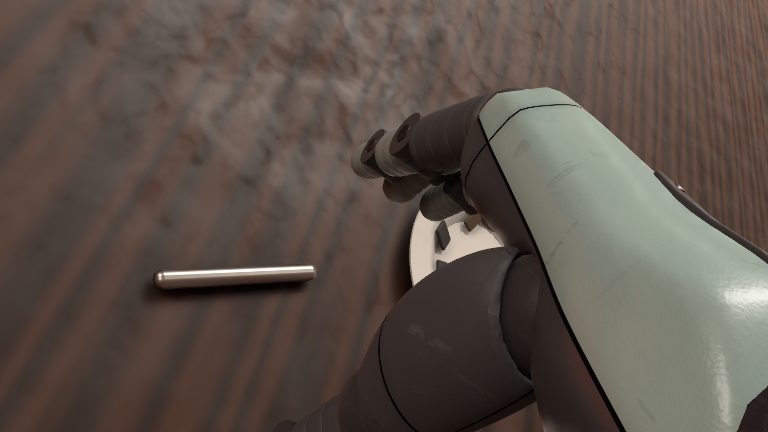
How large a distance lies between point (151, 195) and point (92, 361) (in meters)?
0.121

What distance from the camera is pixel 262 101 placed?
1.661 ft

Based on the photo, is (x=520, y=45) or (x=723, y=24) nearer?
(x=520, y=45)

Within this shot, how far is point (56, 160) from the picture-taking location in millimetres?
389

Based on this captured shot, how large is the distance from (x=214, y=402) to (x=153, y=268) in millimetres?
103

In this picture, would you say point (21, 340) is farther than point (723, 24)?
No

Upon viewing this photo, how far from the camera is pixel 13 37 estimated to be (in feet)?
1.296

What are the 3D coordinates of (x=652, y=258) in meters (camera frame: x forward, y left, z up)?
(0.081, -0.037, -0.006)

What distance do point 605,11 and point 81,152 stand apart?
0.898m

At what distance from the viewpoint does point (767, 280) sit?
77mm

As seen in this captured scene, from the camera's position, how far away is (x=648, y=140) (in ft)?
3.149

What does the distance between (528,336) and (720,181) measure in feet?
3.879

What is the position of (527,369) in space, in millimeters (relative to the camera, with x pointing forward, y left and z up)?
(98, -24, -26)

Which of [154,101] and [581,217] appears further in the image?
[154,101]

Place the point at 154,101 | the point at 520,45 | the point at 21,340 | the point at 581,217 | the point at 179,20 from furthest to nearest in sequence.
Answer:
the point at 520,45 → the point at 179,20 → the point at 154,101 → the point at 21,340 → the point at 581,217

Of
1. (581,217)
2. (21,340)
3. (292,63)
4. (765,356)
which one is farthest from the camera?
(292,63)

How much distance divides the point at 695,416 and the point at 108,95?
1.450 ft

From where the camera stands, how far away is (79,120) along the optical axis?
406 mm

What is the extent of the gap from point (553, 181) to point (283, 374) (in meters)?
0.379

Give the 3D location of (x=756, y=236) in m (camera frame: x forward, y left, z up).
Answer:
(1.134, -0.726, -0.040)

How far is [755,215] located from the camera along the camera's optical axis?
1.164 metres

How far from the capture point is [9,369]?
0.340 metres

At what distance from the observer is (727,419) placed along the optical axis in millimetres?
66
